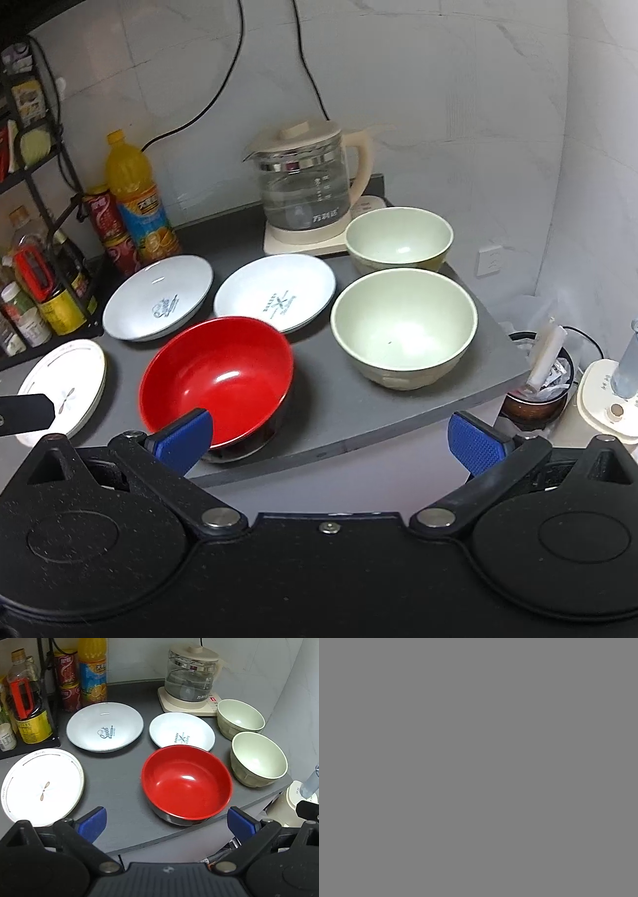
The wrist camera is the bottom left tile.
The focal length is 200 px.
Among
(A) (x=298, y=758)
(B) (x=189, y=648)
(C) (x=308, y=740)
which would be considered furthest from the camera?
(A) (x=298, y=758)

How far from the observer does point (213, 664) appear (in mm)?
498

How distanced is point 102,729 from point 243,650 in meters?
0.646

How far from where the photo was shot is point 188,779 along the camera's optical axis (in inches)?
16.58

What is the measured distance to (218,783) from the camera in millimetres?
388

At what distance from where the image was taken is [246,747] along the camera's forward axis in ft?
1.592

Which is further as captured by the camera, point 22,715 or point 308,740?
point 308,740

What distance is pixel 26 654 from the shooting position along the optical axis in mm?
417

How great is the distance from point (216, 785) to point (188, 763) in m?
0.077

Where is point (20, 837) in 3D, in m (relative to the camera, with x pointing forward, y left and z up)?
(0.078, 0.070, -0.035)

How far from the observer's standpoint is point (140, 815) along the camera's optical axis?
37.9 centimetres

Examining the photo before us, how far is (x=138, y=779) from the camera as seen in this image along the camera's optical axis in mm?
436

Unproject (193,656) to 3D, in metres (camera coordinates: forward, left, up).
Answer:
(0.476, -0.090, 0.300)

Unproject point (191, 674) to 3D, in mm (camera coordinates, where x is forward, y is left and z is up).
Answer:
(506, -86, 257)

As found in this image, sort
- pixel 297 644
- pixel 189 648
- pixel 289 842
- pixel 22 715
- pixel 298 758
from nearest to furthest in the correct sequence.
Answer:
pixel 289 842, pixel 22 715, pixel 189 648, pixel 297 644, pixel 298 758

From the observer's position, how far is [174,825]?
37.5cm

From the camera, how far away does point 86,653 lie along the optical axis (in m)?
0.435

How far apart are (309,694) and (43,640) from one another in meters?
1.192

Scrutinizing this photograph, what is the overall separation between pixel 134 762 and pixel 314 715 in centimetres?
97.3

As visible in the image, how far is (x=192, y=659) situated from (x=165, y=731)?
0.694 ft

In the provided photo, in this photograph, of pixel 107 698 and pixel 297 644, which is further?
pixel 297 644

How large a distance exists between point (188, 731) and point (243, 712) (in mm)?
200

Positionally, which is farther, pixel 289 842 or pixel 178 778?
pixel 178 778
